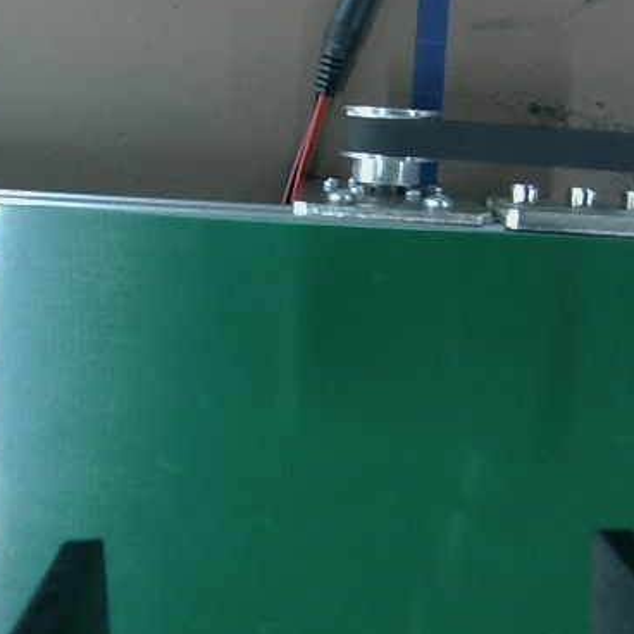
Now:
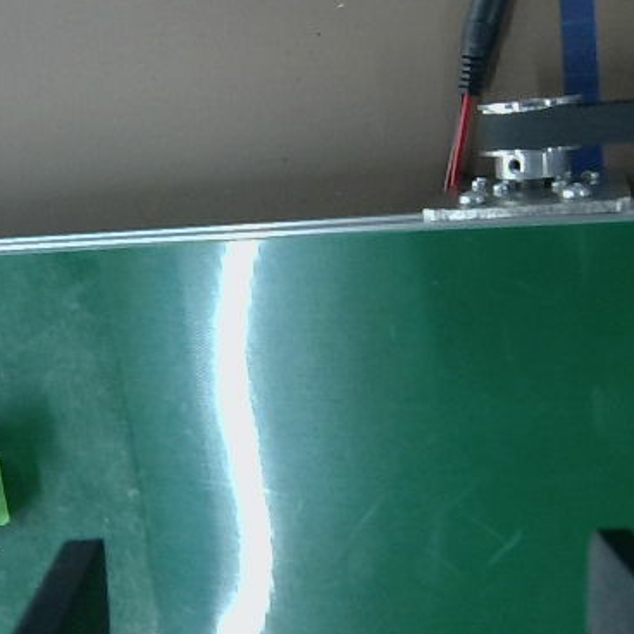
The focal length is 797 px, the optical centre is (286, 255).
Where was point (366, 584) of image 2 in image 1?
[184, 590]
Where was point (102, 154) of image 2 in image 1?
out of view
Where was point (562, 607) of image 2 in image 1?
[381, 605]
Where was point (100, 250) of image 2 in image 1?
out of view
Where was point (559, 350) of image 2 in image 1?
[409, 353]
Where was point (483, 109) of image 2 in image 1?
[348, 110]
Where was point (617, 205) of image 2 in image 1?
[479, 219]
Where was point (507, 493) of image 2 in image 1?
[342, 493]
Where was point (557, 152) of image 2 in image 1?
[413, 162]
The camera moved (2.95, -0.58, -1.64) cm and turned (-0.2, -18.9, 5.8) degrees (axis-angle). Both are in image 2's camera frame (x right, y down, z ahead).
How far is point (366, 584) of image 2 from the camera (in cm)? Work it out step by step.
Match in image 1: (184, 590)
Lens distortion: small
Without the rotation = (184, 590) rotated by (0.2, 18.9, -5.8) degrees = (485, 588)
Parallax in x = 485 − 366 = 119 px
Pixels from centre = 485 − 286 = 199 px
Depth = (focal length × move right − pixels from centre × move ahead) / parallax = (797 × 2.95 − 199 × (-1.64)) / 119 = (2351.15 − (-326.36)) / 119 = 2677.51 / 119 = 22.5 cm
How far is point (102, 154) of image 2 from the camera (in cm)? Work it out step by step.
Match in image 1: out of view, so can't triangulate
Depth by eye ≈ 30.4 cm
